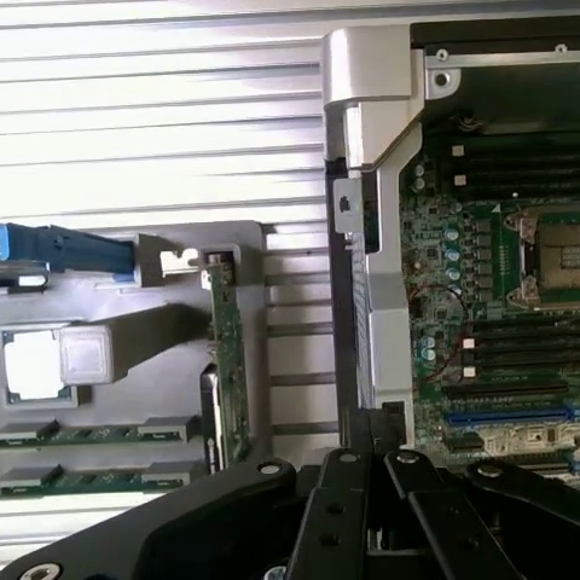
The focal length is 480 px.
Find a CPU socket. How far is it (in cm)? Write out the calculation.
Location: (574, 247)
Edge pixels: (568, 206), (571, 308)
Size in the image = sqrt((571 - 568)^2 + (308 - 206)^2) = 102 px
Real size ≈ 7.6 cm
Depth = focal length * real size / size in the image = 480 * 7.6 / 102 = 35.8 cm
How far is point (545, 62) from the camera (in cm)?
19.7
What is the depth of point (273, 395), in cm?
37.6
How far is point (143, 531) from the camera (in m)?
0.081
